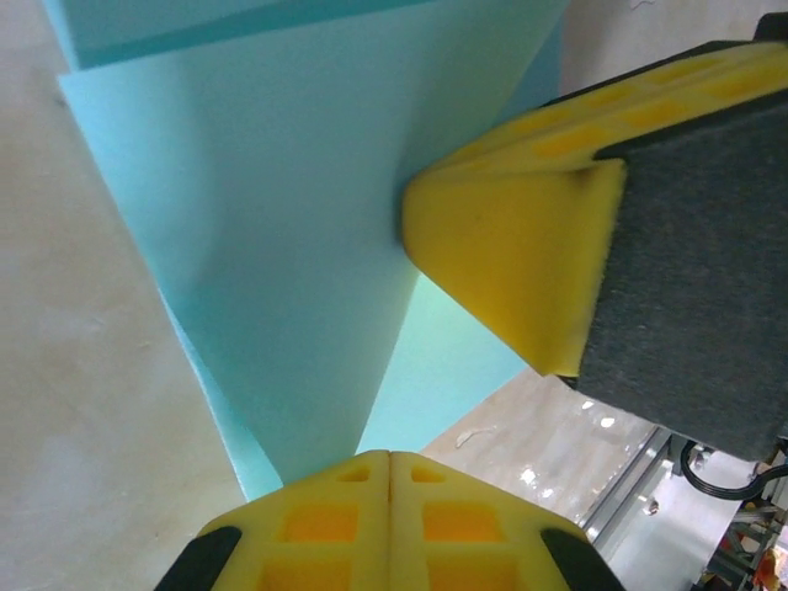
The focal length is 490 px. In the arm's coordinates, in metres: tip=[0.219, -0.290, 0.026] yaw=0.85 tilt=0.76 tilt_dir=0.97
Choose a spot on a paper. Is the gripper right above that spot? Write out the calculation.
Paper: at (255, 156)
Spot straight below the gripper: (351, 447)
Gap right in the image ≈ -0.015 m
Gap up in the image ≈ 0.060 m
Image right, in the arm's axes = (cos(yaw), sin(yaw)) = (cos(0.85), sin(0.85)) = (0.660, 0.751)
Image up, in the arm's axes = (-sin(yaw), cos(yaw)) = (-0.751, 0.660)
Move = gap right × image right + gap up × image up = -0.015 × (0.660, 0.751) + 0.060 × (-0.751, 0.660) = (-0.055, 0.028) m
New position = tip + move = (0.219, -0.290) + (-0.055, 0.028) = (0.164, -0.262) m
Length of the move = √((-0.055)² + 0.028²) = 0.062 m
Lined up (within 0.02 m)? 0.062 ≥ 0.02, so no
